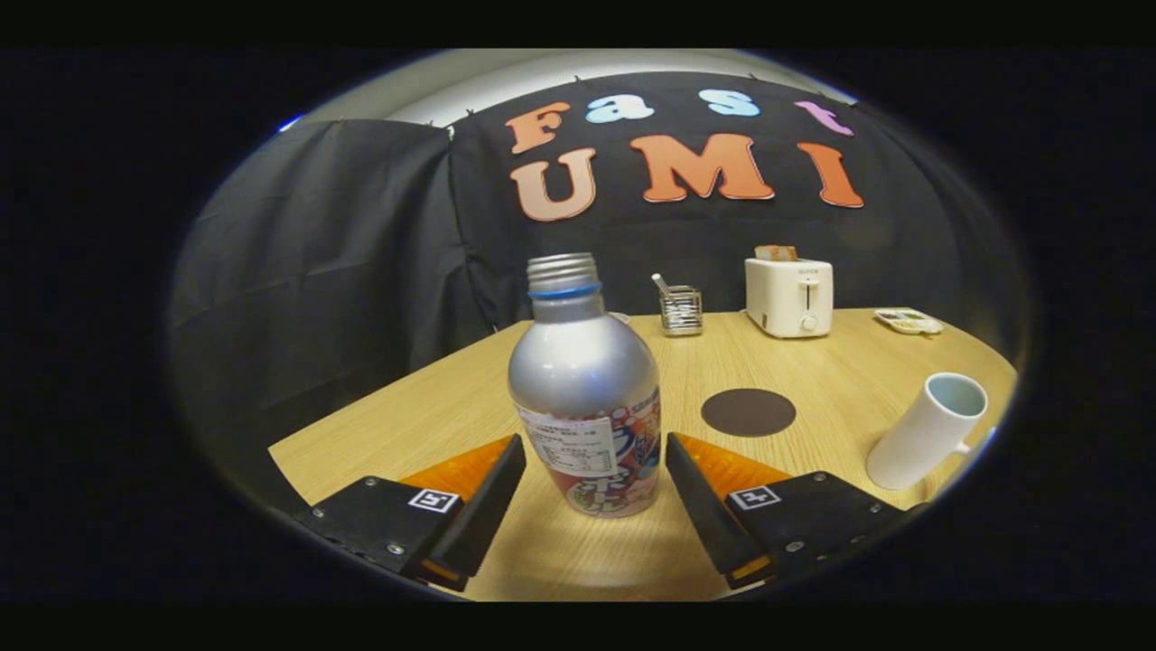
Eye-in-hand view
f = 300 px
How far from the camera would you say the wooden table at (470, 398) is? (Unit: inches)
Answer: roughly 15.3 inches
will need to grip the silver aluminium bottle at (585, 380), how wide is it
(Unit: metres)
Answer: roughly 0.063 metres
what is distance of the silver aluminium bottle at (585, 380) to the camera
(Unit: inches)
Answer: roughly 4.3 inches
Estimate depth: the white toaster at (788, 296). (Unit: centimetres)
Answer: roughly 38.6 centimetres
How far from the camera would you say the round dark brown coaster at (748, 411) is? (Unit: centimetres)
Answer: roughly 25.0 centimetres
